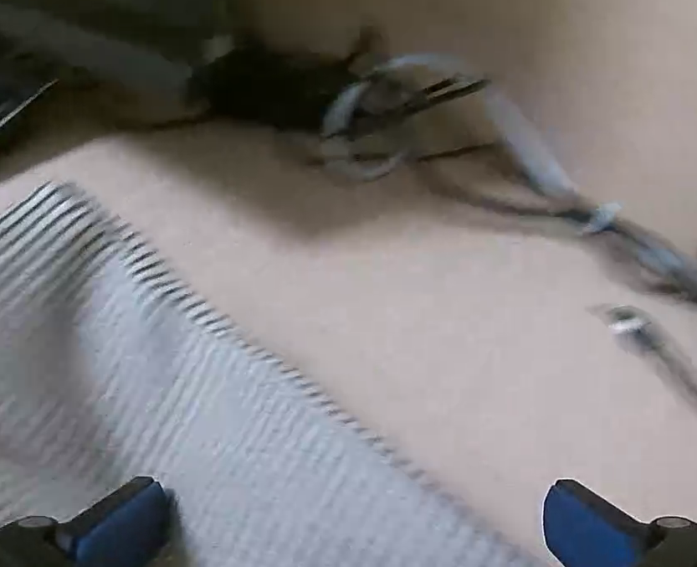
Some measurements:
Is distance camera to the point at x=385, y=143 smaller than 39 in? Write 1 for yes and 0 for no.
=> 1
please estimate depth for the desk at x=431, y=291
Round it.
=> 13 in.
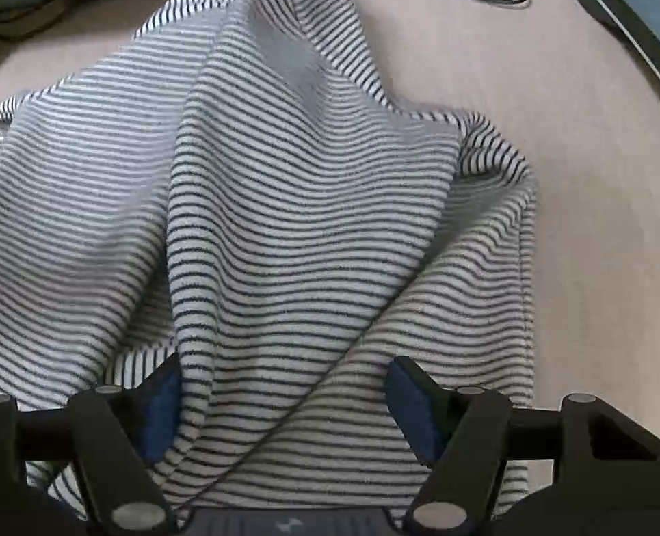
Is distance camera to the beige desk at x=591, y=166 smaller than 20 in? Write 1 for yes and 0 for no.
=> 1
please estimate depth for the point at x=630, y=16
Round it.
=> 12 in.
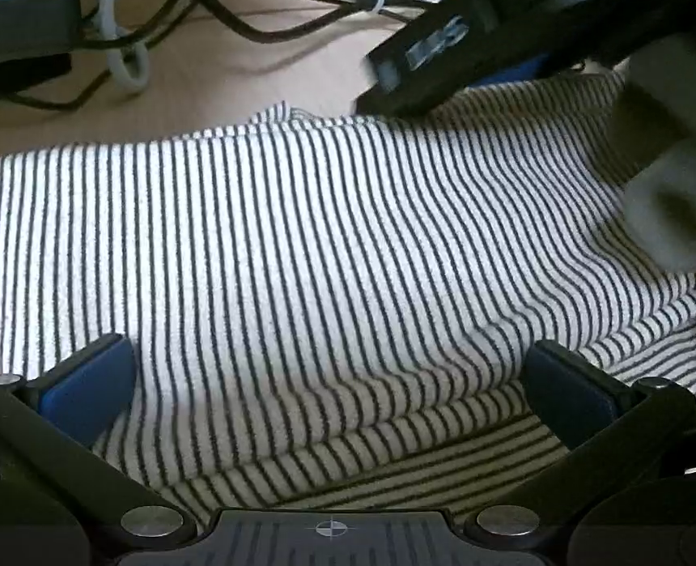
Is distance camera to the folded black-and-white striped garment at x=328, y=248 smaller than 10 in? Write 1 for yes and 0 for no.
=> 1
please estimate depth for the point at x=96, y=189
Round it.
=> 6 in.
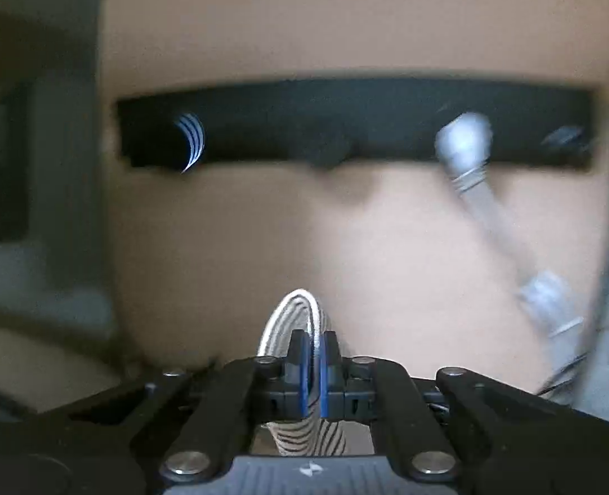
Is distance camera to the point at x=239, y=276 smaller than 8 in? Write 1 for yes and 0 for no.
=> 0
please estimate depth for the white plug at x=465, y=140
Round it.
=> 13 in.
